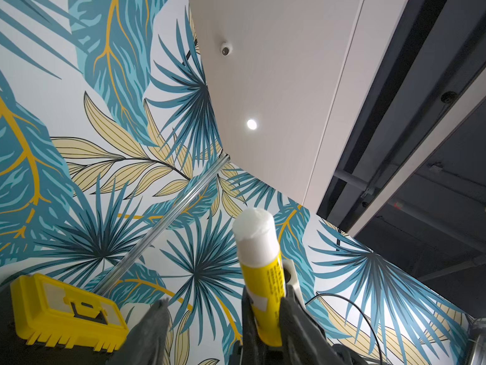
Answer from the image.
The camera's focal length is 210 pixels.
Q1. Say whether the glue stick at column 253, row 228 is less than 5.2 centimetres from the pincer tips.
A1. yes

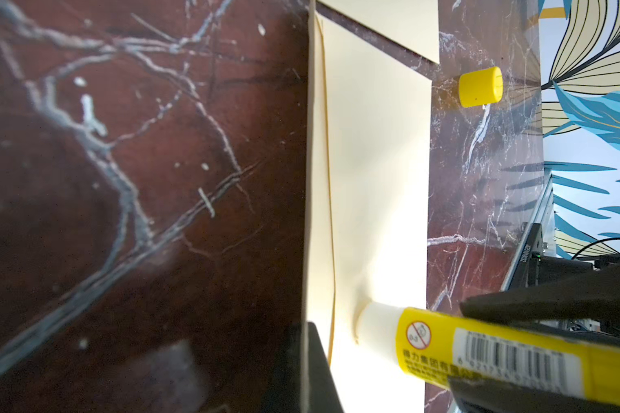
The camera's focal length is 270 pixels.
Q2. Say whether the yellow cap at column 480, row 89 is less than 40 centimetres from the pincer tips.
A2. yes

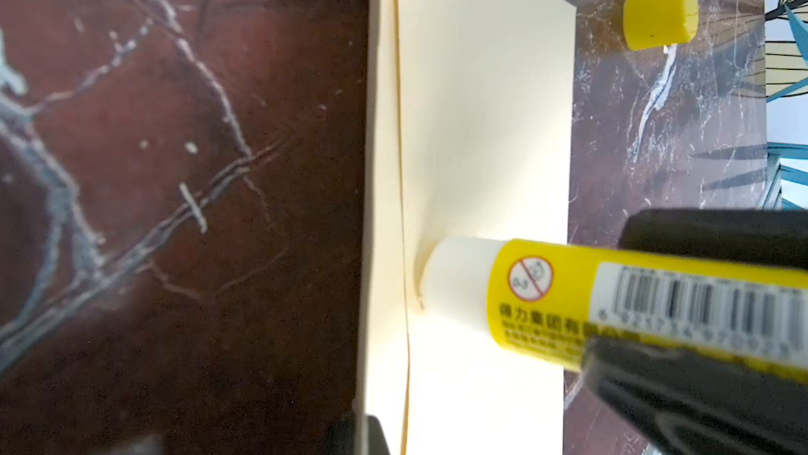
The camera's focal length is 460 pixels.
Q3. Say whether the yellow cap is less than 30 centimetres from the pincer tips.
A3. yes

